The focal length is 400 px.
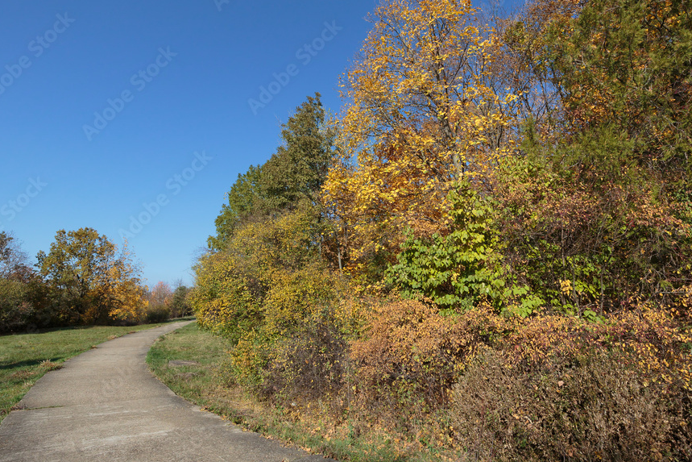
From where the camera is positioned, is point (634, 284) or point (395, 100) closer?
point (634, 284)

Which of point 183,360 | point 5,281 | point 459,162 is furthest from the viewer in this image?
point 5,281

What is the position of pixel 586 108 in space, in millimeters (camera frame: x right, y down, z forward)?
(3969, -2019, 6564)

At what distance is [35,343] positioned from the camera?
2014 centimetres

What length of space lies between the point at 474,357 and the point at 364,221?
7020 mm

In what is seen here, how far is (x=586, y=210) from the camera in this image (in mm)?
5694

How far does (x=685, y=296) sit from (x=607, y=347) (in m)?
1.11

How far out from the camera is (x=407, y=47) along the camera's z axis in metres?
12.1

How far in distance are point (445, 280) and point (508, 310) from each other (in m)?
1.57

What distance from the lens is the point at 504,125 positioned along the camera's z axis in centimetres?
1066

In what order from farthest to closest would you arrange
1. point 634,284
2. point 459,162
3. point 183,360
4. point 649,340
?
point 183,360
point 459,162
point 634,284
point 649,340

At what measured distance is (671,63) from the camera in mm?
5479

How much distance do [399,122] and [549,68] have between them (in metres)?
5.17

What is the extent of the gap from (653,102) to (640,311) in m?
3.03

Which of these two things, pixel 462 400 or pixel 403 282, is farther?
pixel 403 282

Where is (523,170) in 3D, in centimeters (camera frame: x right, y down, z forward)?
(309, -105, 694)

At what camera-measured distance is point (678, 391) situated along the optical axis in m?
3.58

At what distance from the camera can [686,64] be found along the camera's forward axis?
18.3ft

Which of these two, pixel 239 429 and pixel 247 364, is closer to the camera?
pixel 239 429

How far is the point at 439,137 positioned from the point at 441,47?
2699 mm

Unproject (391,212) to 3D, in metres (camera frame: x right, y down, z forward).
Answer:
(1.21, -0.50, 10.68)

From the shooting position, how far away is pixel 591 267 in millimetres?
5872

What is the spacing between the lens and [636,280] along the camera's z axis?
571cm
